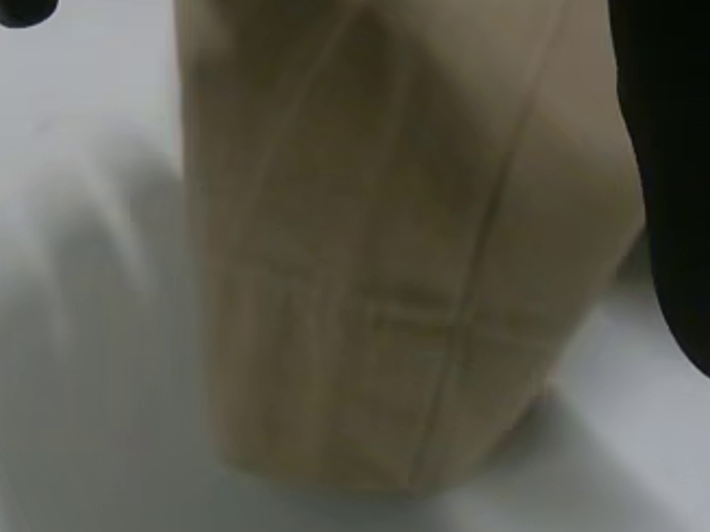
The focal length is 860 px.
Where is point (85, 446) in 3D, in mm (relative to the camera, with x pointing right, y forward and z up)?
(-56, 172, -37)

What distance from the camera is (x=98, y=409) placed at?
0.18 meters

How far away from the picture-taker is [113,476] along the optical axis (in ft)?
0.55

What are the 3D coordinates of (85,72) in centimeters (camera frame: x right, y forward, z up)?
(-9.0, 27.8, 6.5)

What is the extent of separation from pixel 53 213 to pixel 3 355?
0.161 feet

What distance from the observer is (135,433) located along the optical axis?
17.4 cm

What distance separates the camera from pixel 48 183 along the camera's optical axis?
0.774ft

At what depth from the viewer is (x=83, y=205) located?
0.745ft

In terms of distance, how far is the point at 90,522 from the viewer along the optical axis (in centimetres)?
16.0

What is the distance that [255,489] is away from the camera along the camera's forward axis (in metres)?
0.17

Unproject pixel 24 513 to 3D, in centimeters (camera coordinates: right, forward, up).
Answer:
(-6.5, 16.2, -4.9)

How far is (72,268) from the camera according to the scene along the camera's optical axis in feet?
0.69

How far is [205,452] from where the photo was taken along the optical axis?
171 millimetres
